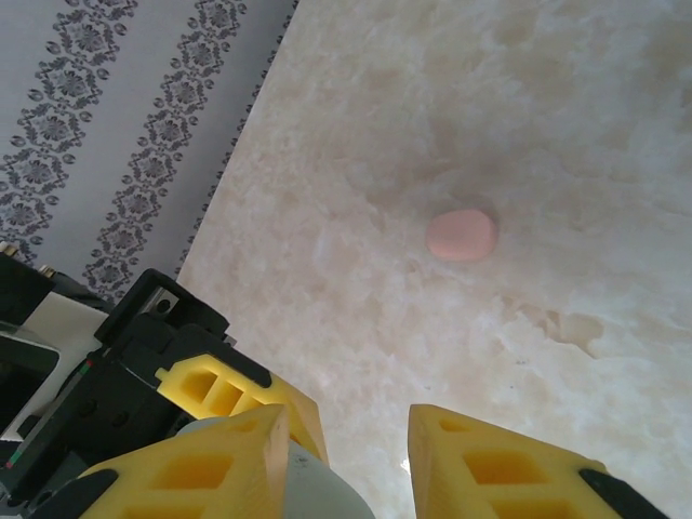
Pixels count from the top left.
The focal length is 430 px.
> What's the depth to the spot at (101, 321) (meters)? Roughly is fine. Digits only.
0.17
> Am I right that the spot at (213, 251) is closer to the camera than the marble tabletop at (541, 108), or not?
No.
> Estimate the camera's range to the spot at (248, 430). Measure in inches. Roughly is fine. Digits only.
3
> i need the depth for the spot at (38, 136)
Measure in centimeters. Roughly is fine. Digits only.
53
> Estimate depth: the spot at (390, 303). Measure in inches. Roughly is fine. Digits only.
16
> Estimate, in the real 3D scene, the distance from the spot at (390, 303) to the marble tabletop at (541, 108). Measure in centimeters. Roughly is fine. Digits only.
22
